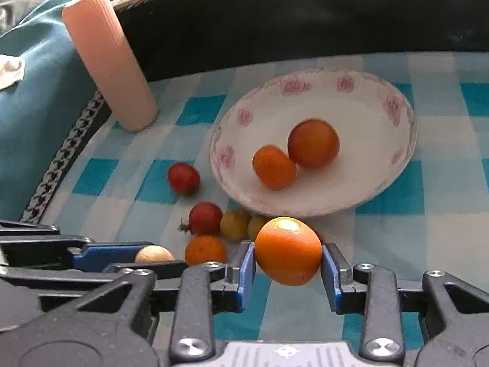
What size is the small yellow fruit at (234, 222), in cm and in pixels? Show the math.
Actual size ≈ 2.6 cm
Edge pixels: (231, 241), (237, 208)
Size in the image = sqrt((237 - 231)^2 + (241 - 208)^2) = 34 px
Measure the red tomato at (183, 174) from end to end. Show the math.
Actual size ≈ 3.0 cm
Edge pixels: (183, 162), (183, 194)
Size in the image = 194 - 162 = 32 px
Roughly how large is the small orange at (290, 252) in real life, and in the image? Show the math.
Actual size ≈ 3.0 cm
Edge pixels: (260, 230), (316, 272)
Size in the image = sqrt((316 - 260)^2 + (272 - 230)^2) = 70 px
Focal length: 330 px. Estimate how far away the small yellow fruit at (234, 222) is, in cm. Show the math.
Distance from the camera = focal length * actual size / size in the image = 330 * 2.6 / 34 = 25.2 cm
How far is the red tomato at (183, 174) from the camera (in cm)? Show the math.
Distance from the camera = focal length * actual size / size in the image = 330 * 3.0 / 32 = 30.9 cm
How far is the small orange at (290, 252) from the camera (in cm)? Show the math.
Distance from the camera = focal length * actual size / size in the image = 330 * 3.0 / 70 = 14.1 cm
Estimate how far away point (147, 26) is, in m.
0.395
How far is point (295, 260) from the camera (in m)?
0.131
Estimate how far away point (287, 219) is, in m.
0.140
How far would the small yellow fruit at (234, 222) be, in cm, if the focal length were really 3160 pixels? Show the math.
Distance from the camera = focal length * actual size / size in the image = 3160 * 2.6 / 34 = 241.6 cm
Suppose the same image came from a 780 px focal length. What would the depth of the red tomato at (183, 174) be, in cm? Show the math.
Distance from the camera = focal length * actual size / size in the image = 780 * 3.0 / 32 = 73.1 cm
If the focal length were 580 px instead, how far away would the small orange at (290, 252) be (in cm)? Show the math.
Distance from the camera = focal length * actual size / size in the image = 580 * 3.0 / 70 = 24.9 cm
